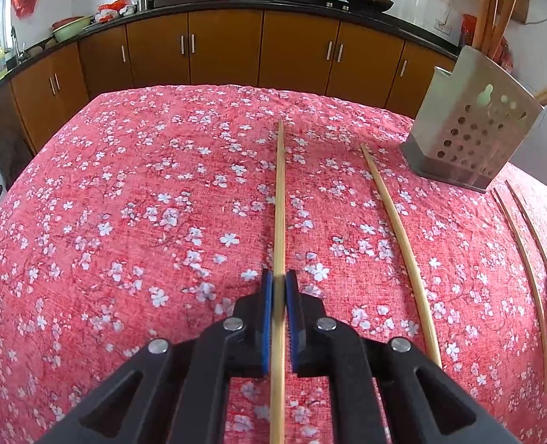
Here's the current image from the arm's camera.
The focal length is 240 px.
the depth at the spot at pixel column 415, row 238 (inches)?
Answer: About 6.4 inches.
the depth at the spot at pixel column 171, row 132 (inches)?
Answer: About 8.6 inches.
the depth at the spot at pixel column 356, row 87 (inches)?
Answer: About 46.2 inches.
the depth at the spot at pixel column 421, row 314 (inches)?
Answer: About 4.8 inches.
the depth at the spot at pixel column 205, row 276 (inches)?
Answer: About 5.2 inches.
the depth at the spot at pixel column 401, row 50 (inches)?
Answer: About 37.1 inches.
